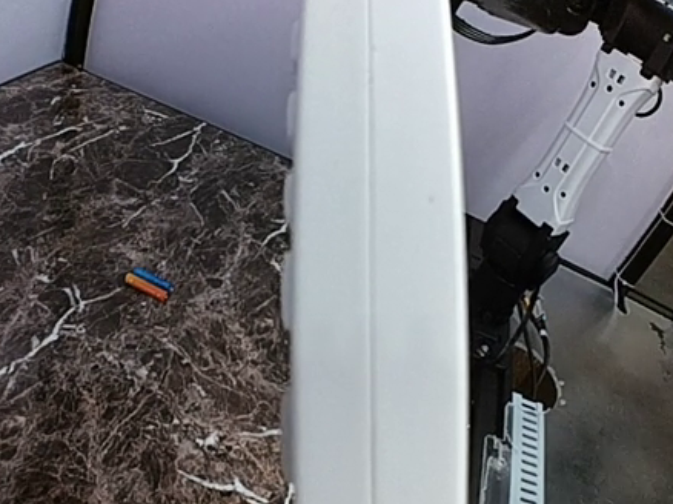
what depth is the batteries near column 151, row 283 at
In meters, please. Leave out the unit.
0.475

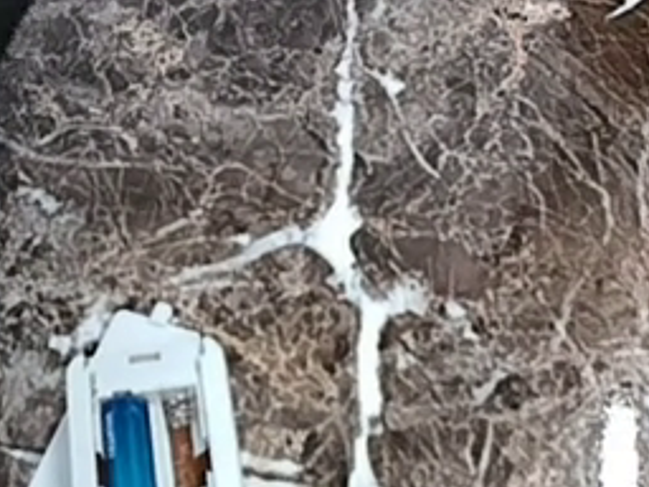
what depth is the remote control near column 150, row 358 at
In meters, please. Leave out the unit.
0.189

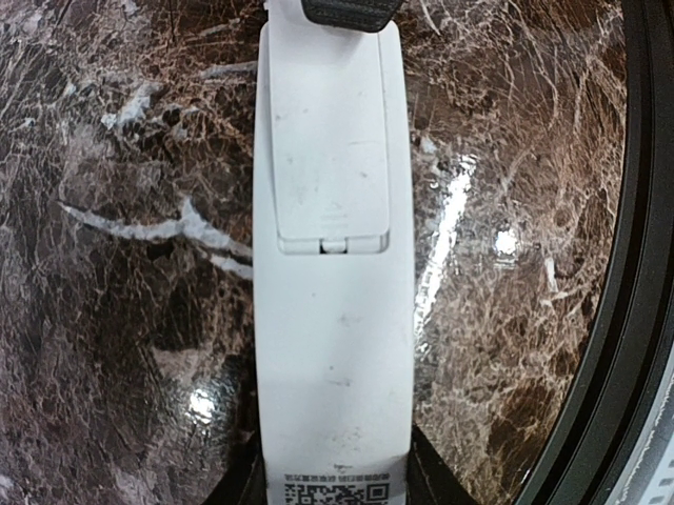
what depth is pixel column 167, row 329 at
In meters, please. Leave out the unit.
0.095

